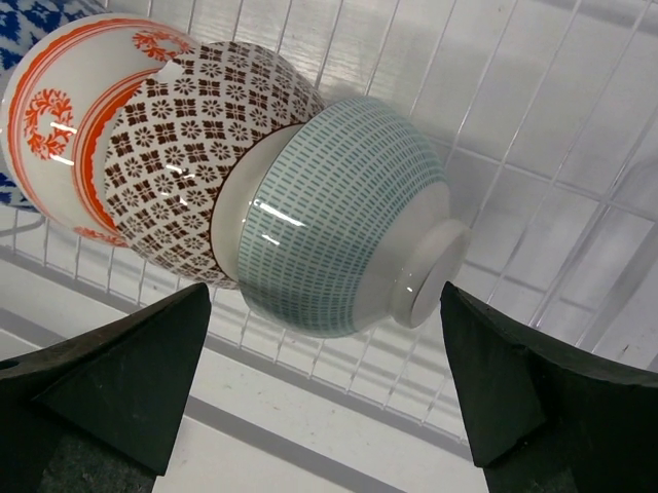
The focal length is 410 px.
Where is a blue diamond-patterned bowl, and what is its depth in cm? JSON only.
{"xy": [353, 243], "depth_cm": 13.9}
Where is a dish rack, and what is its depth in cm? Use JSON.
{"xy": [531, 92], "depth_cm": 23.1}
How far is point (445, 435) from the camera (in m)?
0.31
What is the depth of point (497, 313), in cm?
11.3
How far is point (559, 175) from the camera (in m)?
0.24
